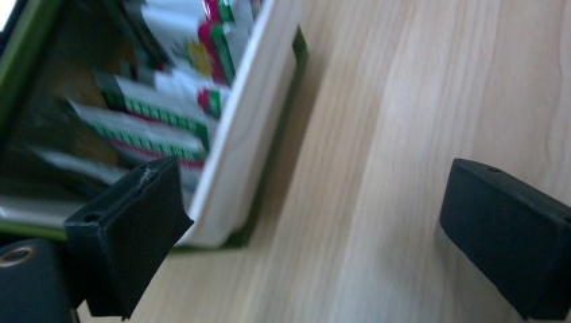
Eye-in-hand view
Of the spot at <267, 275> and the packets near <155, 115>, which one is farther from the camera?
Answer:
The spot at <267, 275>.
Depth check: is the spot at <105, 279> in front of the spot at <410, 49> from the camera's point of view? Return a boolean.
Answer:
True
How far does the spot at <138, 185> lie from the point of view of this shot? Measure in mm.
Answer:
75 millimetres.
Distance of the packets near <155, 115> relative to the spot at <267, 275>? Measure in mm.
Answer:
103 millimetres.
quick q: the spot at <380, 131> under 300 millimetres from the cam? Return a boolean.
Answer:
True
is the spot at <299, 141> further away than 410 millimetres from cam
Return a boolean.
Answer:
False
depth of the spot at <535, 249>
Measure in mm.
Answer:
63 millimetres.
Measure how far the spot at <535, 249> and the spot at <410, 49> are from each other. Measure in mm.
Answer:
113 millimetres.
